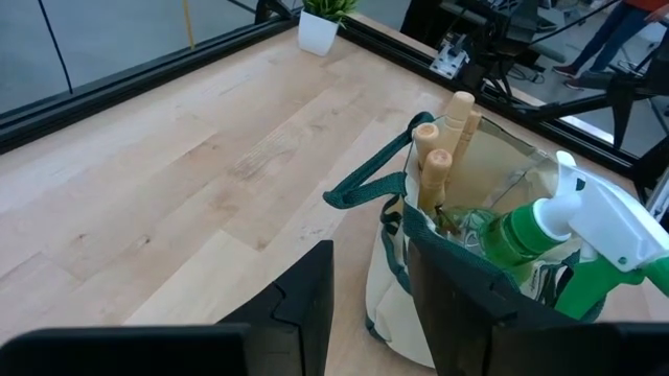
<question>Camera distance of the green-and-white spray bottle @ (585, 230)?</question>
<answer>17.6 cm</answer>
<question>Which is farther out, the spot at (466, 70) or the spot at (508, 135)?</question>
<answer>the spot at (466, 70)</answer>
<question>Quick one: how much further out is the spot at (255, 233) than the spot at (515, 296)?</question>
<answer>26.7 cm</answer>
